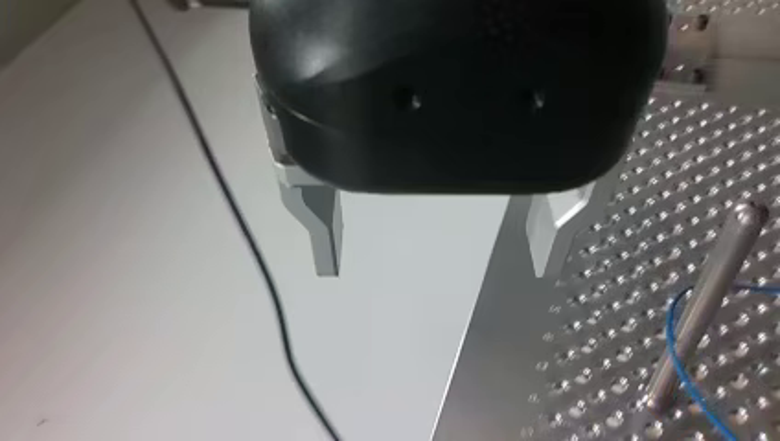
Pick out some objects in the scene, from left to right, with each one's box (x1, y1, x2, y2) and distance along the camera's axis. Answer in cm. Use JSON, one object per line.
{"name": "perforated metal plate", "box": [533, 97, 780, 439], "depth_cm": 41.2}
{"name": "metal rod", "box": [646, 202, 769, 413], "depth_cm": 19.3}

